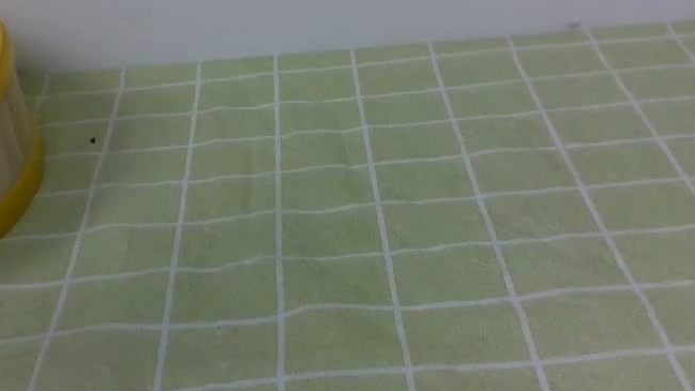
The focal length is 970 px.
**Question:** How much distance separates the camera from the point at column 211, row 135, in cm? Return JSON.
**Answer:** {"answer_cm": 52.6}

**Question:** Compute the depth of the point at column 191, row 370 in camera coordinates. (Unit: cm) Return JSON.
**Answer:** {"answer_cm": 36.3}

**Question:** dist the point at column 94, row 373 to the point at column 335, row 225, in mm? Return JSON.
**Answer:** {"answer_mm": 130}

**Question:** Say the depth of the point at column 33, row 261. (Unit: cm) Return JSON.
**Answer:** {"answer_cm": 43.6}

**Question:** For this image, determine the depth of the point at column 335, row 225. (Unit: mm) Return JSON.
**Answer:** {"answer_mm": 440}

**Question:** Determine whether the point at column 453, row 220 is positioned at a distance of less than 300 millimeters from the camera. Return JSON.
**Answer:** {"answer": false}

